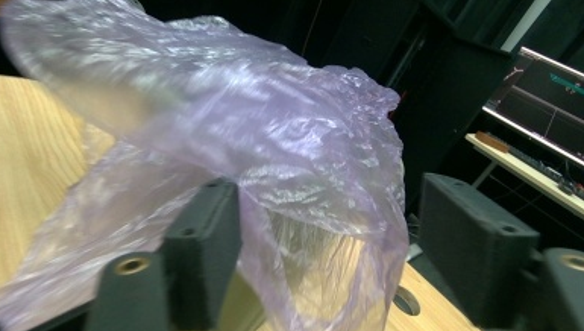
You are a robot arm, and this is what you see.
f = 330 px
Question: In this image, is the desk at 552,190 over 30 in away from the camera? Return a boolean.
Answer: True

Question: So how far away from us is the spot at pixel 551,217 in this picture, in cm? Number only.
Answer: 167.5

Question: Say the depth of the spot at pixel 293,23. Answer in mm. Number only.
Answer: 1550

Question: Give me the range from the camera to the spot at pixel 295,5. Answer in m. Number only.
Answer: 1.497

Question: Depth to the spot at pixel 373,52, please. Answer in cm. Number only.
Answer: 156.3

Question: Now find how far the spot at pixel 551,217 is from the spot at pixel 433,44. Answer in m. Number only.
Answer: 1.149

